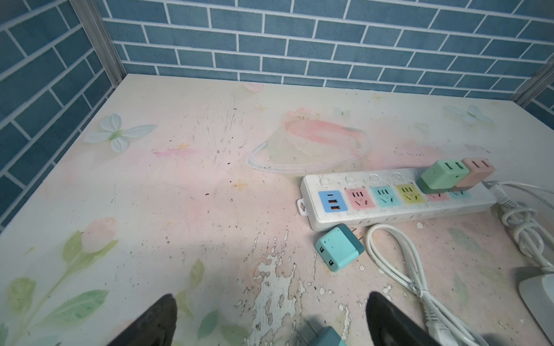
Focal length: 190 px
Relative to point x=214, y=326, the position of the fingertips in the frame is higher.
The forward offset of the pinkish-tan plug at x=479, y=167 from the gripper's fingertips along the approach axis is 194 millimeters.
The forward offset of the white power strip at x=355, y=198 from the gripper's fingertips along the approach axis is 178 millimeters.
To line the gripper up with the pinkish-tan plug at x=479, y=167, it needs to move 298 millimeters right.
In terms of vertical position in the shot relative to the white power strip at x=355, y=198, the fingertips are further down.
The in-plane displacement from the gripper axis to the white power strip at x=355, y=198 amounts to 122 millimeters right and 55 millimeters down.
